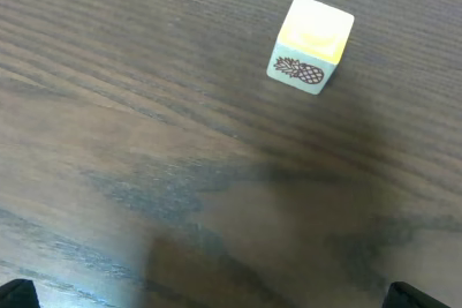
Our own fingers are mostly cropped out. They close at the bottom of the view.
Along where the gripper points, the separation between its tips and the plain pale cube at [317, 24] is 11.1 centimeters.
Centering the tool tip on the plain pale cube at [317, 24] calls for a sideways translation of 5.1 centimeters right.
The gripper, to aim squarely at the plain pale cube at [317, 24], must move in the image up.
